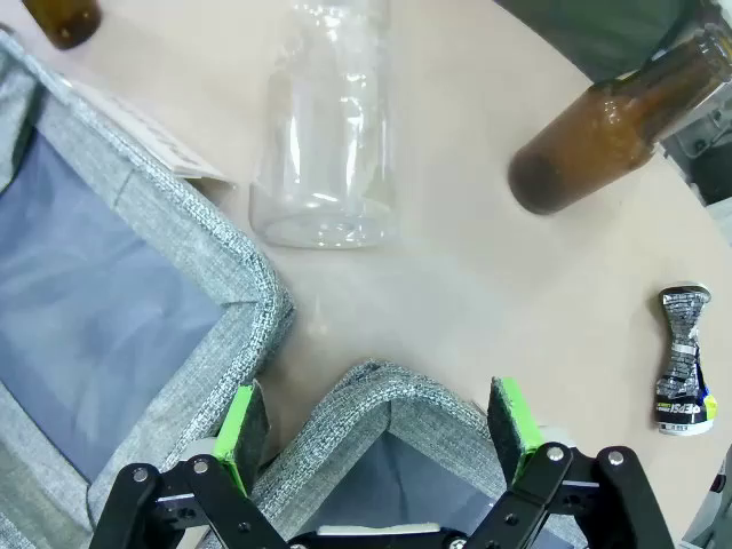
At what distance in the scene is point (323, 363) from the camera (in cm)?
26.0

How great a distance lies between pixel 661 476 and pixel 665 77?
33.8 cm

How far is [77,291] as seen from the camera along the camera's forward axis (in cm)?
23.6

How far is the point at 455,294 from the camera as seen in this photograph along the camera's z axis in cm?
27.8

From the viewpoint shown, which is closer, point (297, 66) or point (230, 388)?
point (230, 388)

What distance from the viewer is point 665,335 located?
302 mm

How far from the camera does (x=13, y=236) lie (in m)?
0.232

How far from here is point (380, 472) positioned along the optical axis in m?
0.246

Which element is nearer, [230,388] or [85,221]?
[230,388]

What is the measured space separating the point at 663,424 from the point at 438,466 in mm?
211

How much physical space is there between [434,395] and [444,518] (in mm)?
135

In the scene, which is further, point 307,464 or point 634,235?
point 634,235

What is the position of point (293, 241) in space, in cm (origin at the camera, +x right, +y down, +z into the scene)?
(-4.8, -2.7, 26.6)

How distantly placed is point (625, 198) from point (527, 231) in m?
0.115

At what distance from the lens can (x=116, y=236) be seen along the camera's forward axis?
0.245 m

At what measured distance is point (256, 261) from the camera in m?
0.168

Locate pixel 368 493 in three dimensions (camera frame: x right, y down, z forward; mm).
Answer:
(1, 136, 244)
